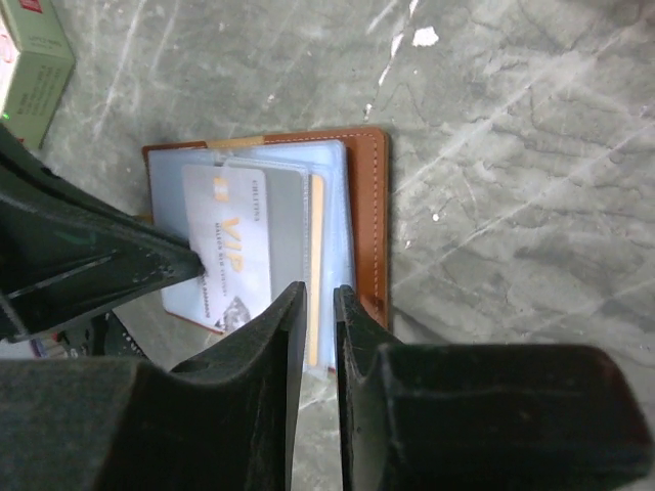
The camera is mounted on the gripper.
Farther one, the point at column 166, row 48 or the point at column 512, row 235?

The point at column 166, row 48

Farther one, the point at column 287, row 431 or the point at column 524, row 230?

The point at column 524, row 230

Farther one, the point at column 253, row 178 or the point at column 588, row 341?

The point at column 253, row 178

